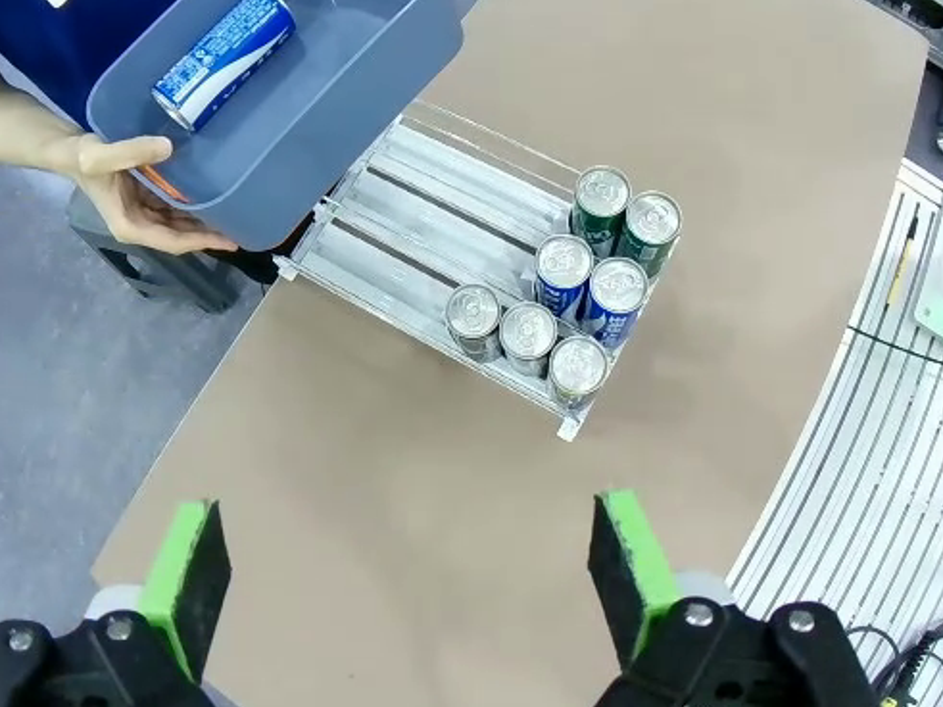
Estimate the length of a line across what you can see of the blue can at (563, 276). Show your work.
Actual span ≈ 4.4 cm
Edge pixels: (536, 269), (584, 282)
Span in the image = √((584 − 536)² + (282 − 269)²) = 50 px
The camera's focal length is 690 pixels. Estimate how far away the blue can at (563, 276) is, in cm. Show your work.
Depth = focal length × actual span ÷ span in the image = 690 × 4.4 ÷ 50 = 60.7 cm
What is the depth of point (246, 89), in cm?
57.7
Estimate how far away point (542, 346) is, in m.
0.595
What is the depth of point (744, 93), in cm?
76.9
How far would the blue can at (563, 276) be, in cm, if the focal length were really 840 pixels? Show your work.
Depth = focal length × actual span ÷ span in the image = 840 × 4.4 ÷ 50 = 73.9 cm
